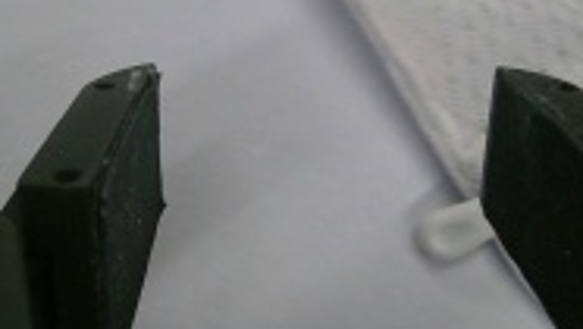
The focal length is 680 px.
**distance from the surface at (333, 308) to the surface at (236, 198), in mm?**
approximately 30 mm

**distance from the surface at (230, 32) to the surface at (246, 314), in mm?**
approximately 61 mm

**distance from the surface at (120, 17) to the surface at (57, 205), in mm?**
approximately 82 mm

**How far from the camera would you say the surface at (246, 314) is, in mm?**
approximately 135 mm

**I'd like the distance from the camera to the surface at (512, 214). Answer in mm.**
approximately 99 mm

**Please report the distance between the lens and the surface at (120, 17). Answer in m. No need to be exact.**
approximately 0.14 m

